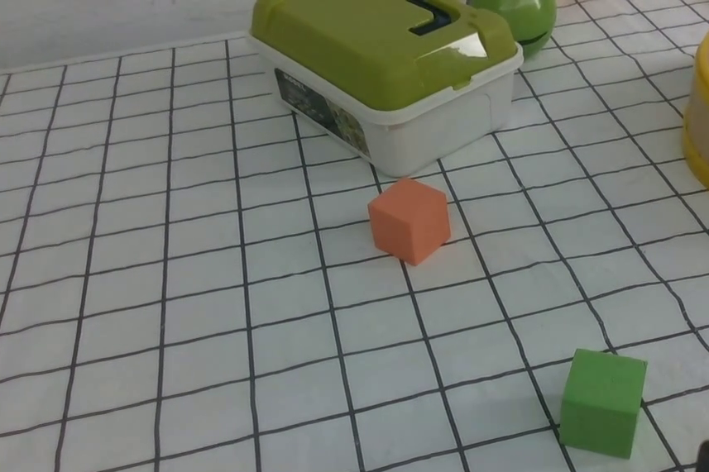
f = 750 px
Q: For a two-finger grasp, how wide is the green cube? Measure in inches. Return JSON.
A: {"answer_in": 1.3}
